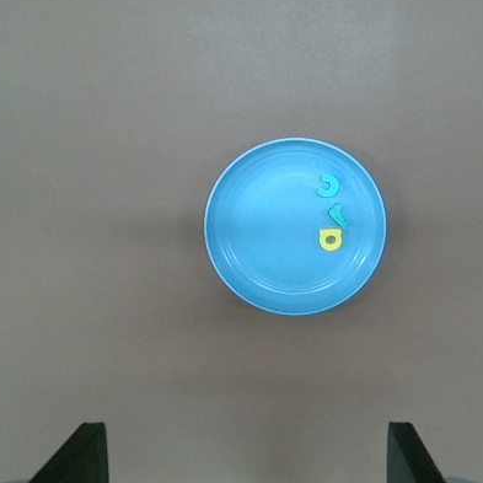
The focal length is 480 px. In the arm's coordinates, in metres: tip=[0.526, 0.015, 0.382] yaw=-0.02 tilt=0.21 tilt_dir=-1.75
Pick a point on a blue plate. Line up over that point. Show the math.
Blue plate: pixel (295, 223)
Where the gripper would land: (281, 206)
Error right in the picture ≈ 0.015 m
Error up in the picture ≈ -0.020 m
Picture right, in the arm's axes = (cos(yaw), sin(yaw)) = (cos(-0.02), sin(-0.02)) = (1.000, -0.020)
Picture up, in the arm's axes = (-sin(yaw), cos(yaw)) = (0.020, 1.000)
Move = error right × picture right + error up × picture up = 0.015 × (1.000, -0.020) + (-0.020) × (0.020, 1.000) = (0.015, -0.020) m
Goal = tip + move = (0.526, 0.015) + (0.015, -0.020) = (0.541, -0.005) m
Length of the move = √(0.015² + (-0.020)²) = 0.025 m
Lined up already (within 0.02 m)? 0.025 ≥ 0.02, so no
